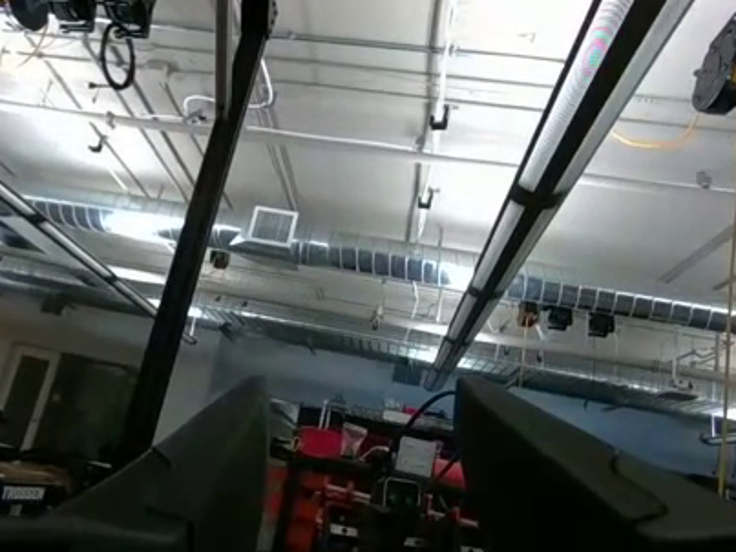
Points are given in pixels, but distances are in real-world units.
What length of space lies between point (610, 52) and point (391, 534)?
1.38 meters

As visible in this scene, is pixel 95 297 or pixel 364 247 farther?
pixel 95 297

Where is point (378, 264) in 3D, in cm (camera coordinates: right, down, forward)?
(6.3, -7.9, 408.3)

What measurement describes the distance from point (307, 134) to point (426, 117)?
65.5cm

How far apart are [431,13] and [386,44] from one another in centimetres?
25.7

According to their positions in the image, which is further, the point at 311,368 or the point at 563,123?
the point at 311,368

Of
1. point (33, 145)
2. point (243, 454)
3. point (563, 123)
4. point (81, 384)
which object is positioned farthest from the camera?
point (81, 384)

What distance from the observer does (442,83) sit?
280.7cm

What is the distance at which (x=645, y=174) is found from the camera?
3173 mm

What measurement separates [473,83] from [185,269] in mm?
2261

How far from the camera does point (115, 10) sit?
2.47 metres

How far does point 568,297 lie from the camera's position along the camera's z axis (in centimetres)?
393.3

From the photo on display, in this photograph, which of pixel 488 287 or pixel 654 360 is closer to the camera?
pixel 488 287

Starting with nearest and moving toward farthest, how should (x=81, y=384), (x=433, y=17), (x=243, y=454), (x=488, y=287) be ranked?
(x=243, y=454) < (x=433, y=17) < (x=488, y=287) < (x=81, y=384)

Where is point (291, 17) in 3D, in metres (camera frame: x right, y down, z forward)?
(-0.343, -1.136, 2.610)

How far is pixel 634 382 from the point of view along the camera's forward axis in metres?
5.20

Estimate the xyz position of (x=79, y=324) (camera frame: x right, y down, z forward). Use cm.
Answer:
(-259.8, 43.3, 505.5)

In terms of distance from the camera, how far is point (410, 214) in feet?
12.78

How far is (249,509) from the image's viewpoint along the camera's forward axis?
0.08m

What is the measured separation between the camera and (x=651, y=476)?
7.0cm

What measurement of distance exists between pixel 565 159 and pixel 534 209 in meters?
0.34

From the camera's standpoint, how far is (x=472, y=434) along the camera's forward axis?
98mm

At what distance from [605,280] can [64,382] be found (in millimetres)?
4325
